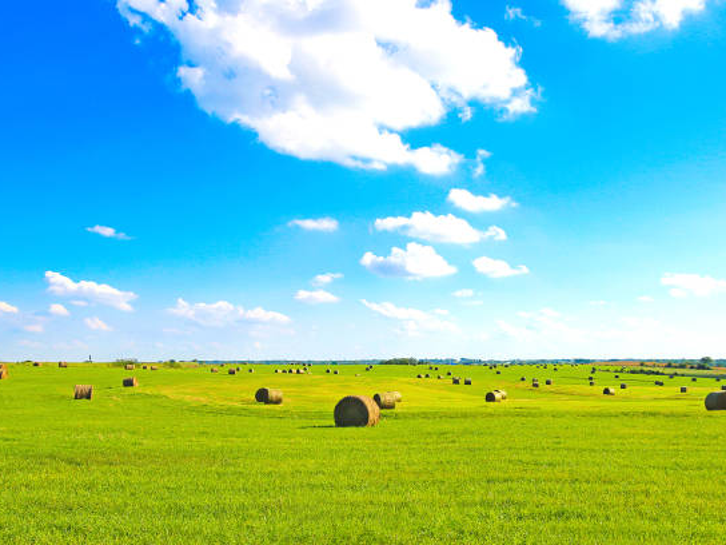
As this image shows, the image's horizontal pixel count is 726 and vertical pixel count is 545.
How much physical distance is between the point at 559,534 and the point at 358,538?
150 inches

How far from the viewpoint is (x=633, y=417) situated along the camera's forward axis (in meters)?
31.7

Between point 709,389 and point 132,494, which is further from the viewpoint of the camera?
point 709,389

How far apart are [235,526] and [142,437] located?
12921 mm

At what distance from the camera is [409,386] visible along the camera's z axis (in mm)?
68865

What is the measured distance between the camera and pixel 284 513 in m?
11.4

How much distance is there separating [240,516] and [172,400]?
33.3 metres

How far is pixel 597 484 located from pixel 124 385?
168 ft

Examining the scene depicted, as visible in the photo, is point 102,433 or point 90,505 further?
point 102,433

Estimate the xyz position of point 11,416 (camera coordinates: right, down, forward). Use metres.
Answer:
(-19.18, 7.85, 28.89)

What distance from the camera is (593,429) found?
25.0 meters

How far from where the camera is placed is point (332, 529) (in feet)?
34.2

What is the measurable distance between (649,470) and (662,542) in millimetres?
6437

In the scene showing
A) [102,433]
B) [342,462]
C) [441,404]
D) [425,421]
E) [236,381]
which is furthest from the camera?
[236,381]

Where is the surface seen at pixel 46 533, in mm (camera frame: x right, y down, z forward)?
(-6095, 5024, 10193)

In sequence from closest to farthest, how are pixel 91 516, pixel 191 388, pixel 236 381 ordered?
1. pixel 91 516
2. pixel 191 388
3. pixel 236 381

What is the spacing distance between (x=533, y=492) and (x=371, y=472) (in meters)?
4.62

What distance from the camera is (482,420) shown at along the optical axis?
29797mm

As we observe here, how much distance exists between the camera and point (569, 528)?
34.5 feet

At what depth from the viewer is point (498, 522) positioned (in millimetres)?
10790

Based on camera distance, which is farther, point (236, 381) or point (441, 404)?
point (236, 381)

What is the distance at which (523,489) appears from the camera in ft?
43.9

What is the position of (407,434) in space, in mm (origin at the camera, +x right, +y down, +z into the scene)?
(1979, 7208, 23672)
